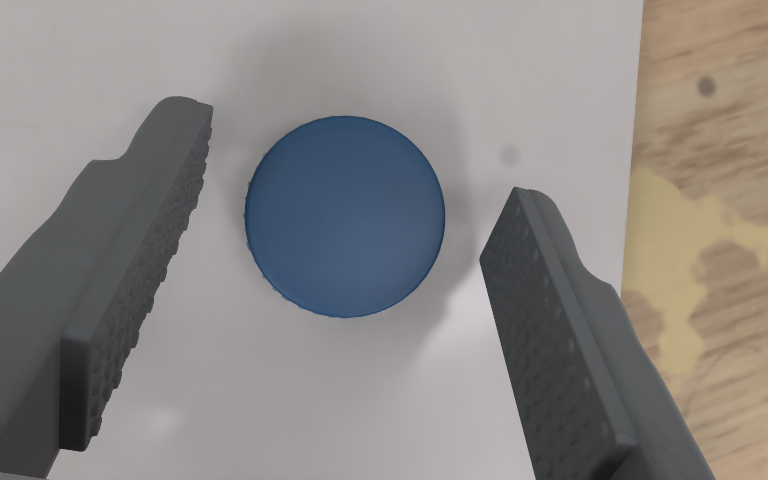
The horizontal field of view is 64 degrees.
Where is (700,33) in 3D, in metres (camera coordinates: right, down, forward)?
(0.103, -0.067, 0.199)

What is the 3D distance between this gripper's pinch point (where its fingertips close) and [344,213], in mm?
10

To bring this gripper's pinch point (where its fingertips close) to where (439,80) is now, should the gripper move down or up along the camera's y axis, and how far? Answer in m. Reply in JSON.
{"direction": "up", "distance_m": 0.027}

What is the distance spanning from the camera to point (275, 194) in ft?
0.462

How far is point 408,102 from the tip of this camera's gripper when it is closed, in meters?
0.030

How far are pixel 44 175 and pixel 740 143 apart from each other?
207 mm

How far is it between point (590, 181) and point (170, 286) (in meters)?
0.116

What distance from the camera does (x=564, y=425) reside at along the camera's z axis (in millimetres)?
96

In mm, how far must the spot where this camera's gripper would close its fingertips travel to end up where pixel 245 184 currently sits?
30

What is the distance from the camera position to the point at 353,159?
0.472 feet

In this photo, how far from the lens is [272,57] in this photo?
0.156 meters

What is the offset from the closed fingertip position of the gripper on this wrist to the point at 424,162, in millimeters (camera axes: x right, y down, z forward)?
(16, -3, 2)

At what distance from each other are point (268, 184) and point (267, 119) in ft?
0.078

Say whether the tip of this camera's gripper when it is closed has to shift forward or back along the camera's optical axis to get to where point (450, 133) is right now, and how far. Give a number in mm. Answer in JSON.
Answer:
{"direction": "forward", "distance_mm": 20}

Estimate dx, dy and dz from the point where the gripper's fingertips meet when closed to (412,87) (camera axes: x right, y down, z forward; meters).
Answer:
(0.014, -0.025, 0.018)

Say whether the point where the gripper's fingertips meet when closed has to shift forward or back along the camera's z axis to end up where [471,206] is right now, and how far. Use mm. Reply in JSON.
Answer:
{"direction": "forward", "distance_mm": 21}

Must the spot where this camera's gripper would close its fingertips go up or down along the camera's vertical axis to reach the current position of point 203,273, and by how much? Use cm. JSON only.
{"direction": "down", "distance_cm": 2.4}

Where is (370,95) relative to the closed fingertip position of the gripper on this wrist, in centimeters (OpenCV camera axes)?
(0.3, -2.2, 1.6)

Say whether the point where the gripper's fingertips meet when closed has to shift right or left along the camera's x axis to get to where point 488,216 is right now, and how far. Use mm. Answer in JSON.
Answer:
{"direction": "right", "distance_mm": 35}

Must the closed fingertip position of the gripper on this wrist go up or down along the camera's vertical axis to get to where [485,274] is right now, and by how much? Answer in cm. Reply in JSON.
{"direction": "down", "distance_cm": 2.3}
